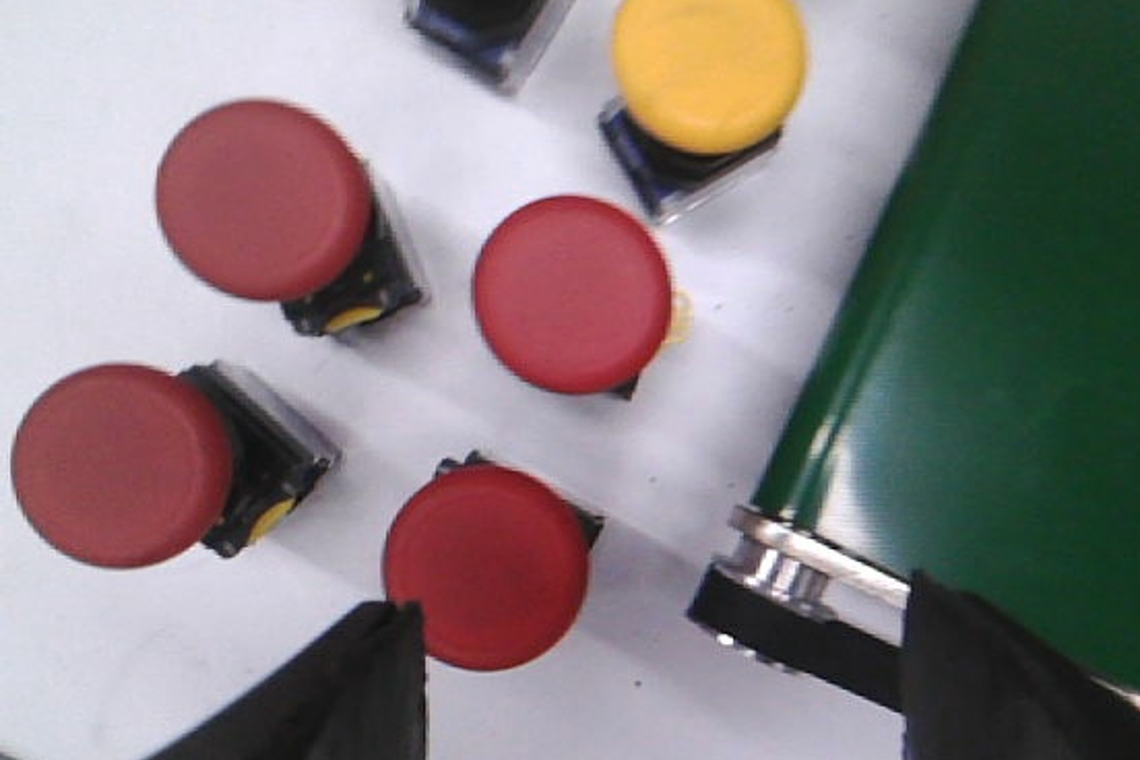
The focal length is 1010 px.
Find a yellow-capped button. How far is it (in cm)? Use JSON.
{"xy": [709, 52], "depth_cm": 19.5}
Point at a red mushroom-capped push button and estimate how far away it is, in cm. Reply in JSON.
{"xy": [484, 548], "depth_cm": 18.8}
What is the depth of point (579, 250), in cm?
19.1
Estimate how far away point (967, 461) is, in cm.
19.9
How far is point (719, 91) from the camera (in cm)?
19.5
